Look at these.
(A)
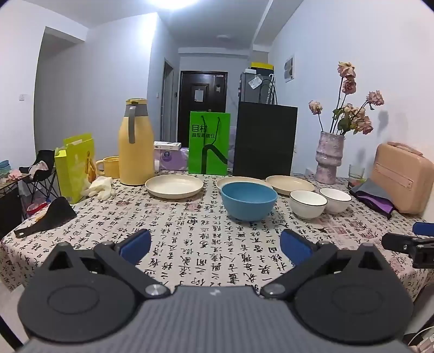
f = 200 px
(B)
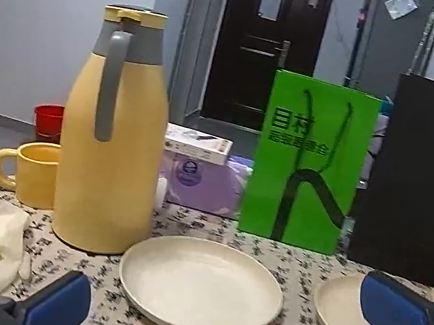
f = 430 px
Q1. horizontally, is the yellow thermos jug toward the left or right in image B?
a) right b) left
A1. b

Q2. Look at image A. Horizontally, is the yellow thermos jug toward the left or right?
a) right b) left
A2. b

